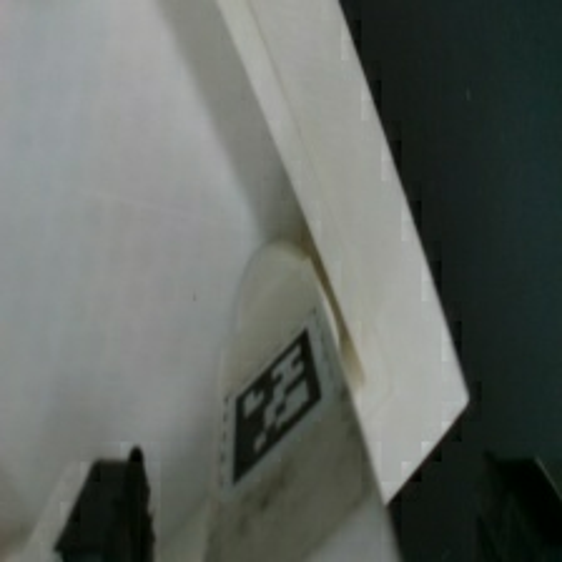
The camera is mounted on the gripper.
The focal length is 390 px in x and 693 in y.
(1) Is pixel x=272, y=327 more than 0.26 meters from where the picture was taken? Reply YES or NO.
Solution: NO.
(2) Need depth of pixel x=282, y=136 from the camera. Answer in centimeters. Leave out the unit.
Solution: 11.4
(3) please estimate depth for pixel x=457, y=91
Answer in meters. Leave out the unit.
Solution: 0.148
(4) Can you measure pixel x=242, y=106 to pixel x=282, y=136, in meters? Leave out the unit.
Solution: 0.029
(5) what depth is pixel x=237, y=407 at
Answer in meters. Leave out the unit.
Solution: 0.097
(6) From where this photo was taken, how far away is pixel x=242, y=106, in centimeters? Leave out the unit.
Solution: 13.8
